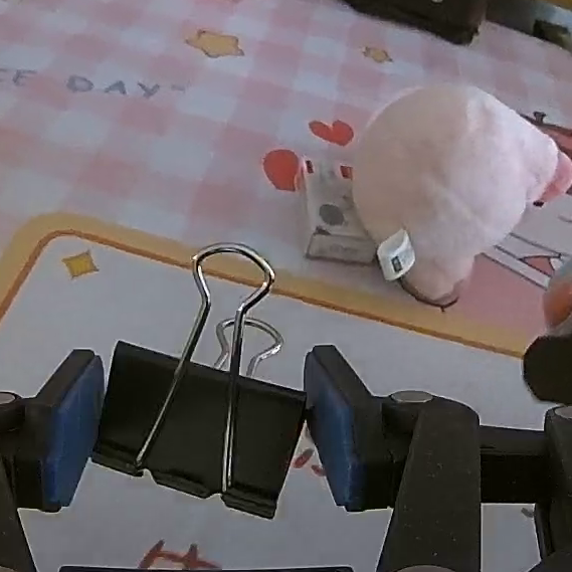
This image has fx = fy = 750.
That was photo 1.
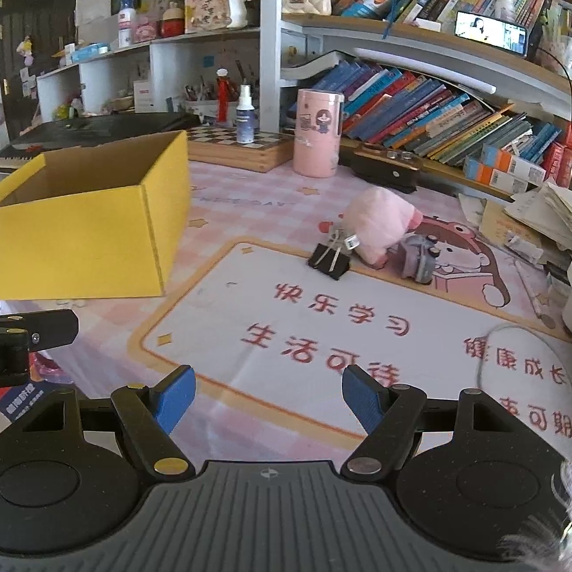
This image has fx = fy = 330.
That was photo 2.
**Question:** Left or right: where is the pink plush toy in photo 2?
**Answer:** right

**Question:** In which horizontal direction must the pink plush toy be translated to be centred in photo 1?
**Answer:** left

